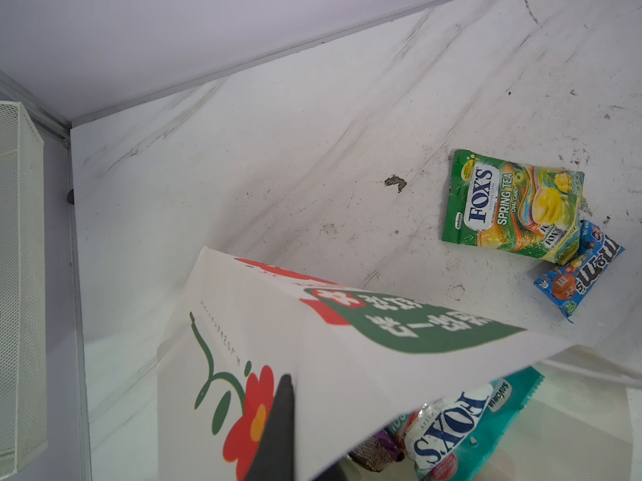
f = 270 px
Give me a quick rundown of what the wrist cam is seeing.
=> A white, marble-patterned surface with a green and yellow Fox's packet and a small blue packet lying on it. In the foreground there's a white bag or box with red flowers and green leaves printed on it, with a teal Fox's packet and a dark wrapper inside. The surface has some dark scuffs and marks.
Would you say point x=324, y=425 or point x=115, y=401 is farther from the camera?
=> Point x=115, y=401, by depth.
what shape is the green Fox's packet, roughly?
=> It's roughly rectangular.
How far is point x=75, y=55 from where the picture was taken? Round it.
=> Point x=75, y=55 sits about 0.39 m away.
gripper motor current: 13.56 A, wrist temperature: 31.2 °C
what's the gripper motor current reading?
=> The gripper motor current is 13.56 A.
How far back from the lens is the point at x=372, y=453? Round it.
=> Roughly 0.23 m.
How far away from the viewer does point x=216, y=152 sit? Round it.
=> Close to 0.44 m.
